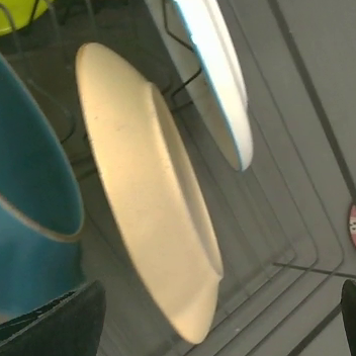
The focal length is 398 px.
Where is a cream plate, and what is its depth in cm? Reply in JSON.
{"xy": [147, 194], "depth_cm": 18.5}
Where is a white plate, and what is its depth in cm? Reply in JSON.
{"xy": [213, 72], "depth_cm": 19.0}
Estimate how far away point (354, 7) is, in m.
0.527
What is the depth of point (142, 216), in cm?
18.3
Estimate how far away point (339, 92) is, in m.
0.506
